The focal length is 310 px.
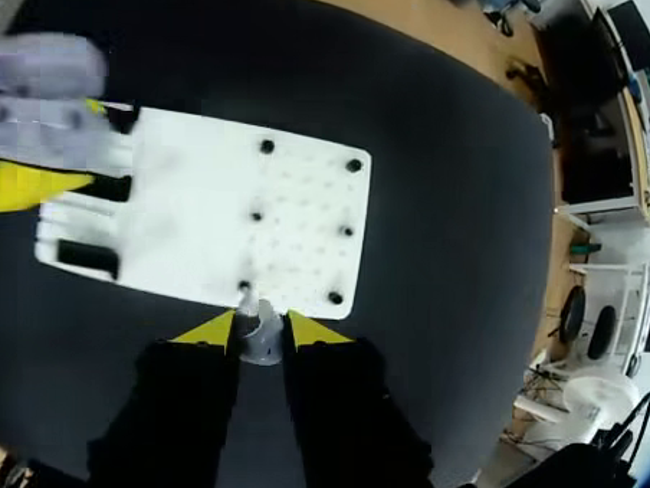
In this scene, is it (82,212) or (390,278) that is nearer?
(82,212)

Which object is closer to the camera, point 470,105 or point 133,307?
point 133,307

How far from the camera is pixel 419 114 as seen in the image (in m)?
0.31

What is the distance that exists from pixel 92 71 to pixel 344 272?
247mm

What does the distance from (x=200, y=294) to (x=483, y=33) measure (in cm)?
207.8

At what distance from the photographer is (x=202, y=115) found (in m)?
0.23

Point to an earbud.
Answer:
(259, 341)

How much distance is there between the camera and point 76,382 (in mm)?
203

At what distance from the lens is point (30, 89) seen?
5.0 centimetres

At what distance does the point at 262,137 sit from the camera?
0.25 metres

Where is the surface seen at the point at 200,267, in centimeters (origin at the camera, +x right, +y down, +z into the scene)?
(-10.1, 2.1, 23.6)

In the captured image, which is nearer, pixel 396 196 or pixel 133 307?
pixel 133 307

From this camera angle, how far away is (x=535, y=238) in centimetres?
38.9

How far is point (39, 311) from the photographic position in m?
0.19

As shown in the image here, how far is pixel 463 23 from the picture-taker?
132.2cm

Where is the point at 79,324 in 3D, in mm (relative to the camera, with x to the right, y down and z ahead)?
(-217, 84, 205)

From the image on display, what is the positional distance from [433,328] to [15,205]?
1.193 feet

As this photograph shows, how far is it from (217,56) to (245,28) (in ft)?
0.15
